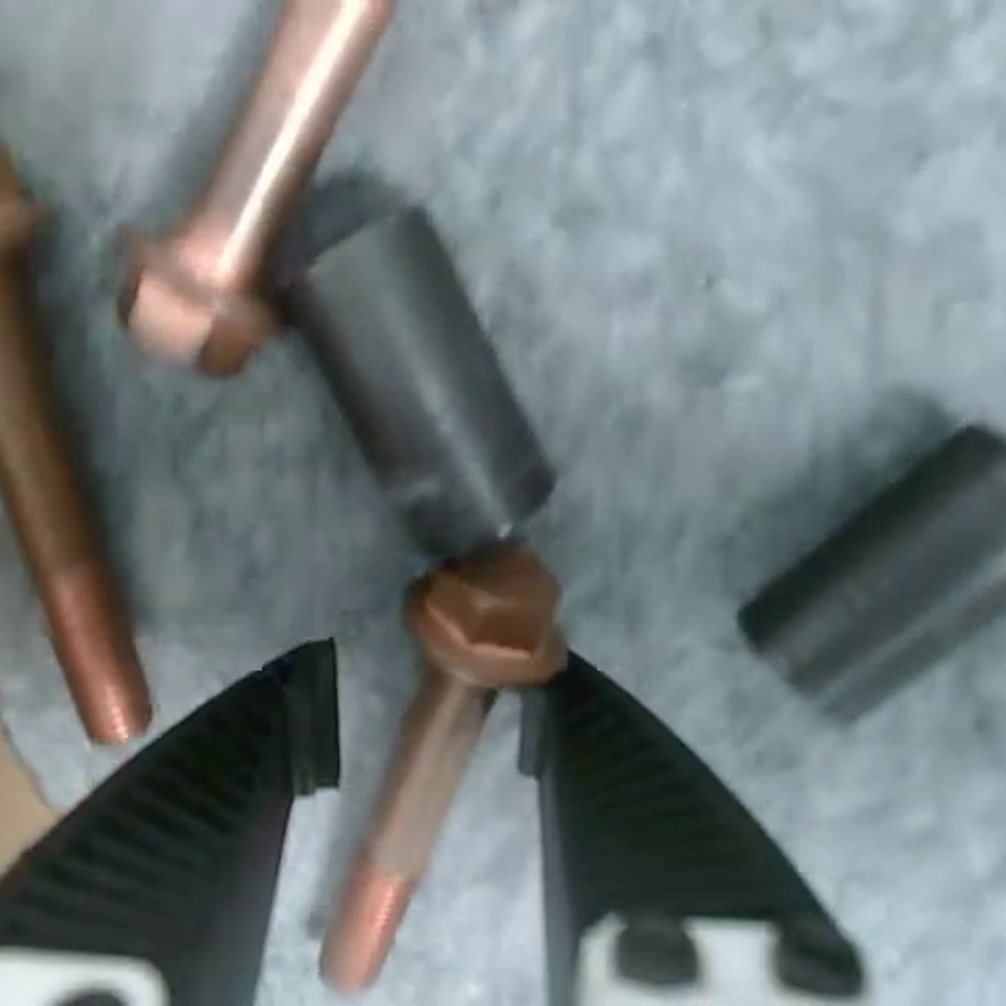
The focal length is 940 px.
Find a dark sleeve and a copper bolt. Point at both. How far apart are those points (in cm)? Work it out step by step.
Dark sleeve: at (418, 386), depth ≈ 9.6 cm
Copper bolt: at (422, 786), depth ≈ 12.3 cm
Gap across the image ≈ 4.9 cm
Depth gap = 12.3 - 9.6 = 2.7 cm
Distance = √(gap across the image² + depth gap²) = √(4.9² + 2.7²) = 5.6 cm
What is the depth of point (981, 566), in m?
0.10
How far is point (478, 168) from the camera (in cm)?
10.3
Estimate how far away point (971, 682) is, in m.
0.12
